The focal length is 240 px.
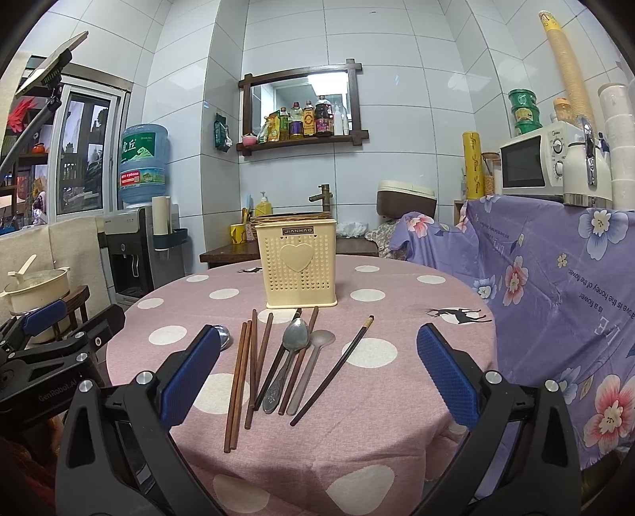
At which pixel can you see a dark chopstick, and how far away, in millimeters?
[337,369], 262 millimeters

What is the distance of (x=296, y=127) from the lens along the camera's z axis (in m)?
1.217

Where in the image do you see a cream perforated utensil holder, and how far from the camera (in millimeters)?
(297, 269), 432 millimeters

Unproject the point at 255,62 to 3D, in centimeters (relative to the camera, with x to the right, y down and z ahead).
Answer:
(-42.6, -131.8, 123.1)

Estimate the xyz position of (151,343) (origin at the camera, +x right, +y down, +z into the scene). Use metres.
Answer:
(-0.267, 0.140, 0.305)

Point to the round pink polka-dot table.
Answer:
(397, 397)

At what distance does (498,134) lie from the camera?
0.890 metres

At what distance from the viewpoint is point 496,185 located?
892 mm

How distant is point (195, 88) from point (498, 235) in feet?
5.145

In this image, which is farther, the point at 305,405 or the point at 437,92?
the point at 437,92

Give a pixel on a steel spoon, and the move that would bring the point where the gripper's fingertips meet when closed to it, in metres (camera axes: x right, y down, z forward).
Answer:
(290, 357), offset (-0.037, 0.093, 0.160)

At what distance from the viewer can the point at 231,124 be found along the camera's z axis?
4.128 ft

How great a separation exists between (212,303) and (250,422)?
1.120 feet

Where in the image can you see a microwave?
(532, 162)

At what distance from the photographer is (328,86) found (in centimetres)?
122.7

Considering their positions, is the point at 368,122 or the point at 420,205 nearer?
the point at 420,205

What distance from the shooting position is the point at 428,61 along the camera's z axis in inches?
41.76

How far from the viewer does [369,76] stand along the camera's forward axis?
116.0 centimetres

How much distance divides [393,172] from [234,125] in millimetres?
998

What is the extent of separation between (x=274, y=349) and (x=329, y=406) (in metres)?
0.129

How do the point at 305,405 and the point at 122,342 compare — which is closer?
the point at 305,405

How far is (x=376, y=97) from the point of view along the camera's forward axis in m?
1.189

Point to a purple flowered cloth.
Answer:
[556,285]
